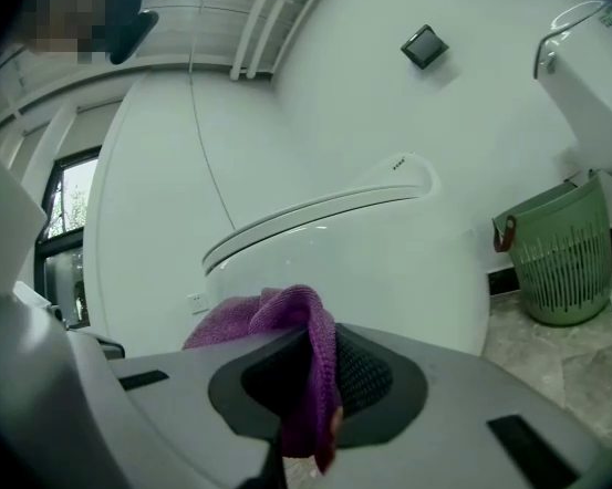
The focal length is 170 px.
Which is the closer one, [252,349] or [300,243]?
[252,349]

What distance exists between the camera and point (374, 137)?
77.2cm

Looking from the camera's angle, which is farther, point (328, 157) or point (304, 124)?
point (304, 124)

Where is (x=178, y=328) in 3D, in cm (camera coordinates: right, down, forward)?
(-63.0, 41.0, 67.7)

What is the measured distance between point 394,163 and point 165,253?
1095mm

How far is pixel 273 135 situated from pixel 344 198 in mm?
1525

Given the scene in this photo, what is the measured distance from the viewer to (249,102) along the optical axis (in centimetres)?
133.7

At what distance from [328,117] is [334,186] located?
0.51m

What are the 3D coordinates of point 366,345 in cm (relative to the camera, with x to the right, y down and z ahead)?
(3.1, 5.3, 7.6)

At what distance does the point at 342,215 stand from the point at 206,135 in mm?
1429

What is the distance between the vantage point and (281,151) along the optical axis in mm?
1301

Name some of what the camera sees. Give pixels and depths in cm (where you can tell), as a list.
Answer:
- toilet (351, 260)
- cloth (321, 362): 8.6 cm

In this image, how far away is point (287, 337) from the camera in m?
0.09

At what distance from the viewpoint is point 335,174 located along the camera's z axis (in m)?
1.08

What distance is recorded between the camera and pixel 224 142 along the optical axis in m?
1.08

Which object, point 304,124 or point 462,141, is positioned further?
point 304,124

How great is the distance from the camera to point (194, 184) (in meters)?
0.91

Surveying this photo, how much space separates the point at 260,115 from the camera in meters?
1.33
